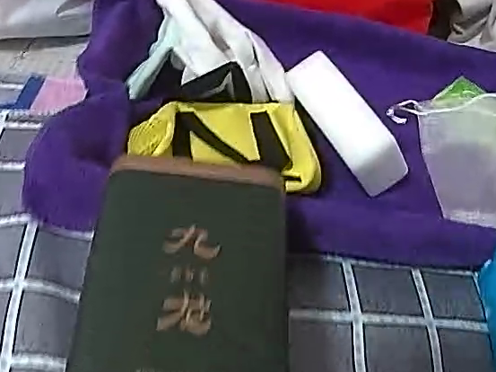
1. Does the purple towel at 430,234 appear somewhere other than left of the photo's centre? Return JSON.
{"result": "yes"}
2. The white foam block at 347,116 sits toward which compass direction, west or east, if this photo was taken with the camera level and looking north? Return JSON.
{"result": "east"}
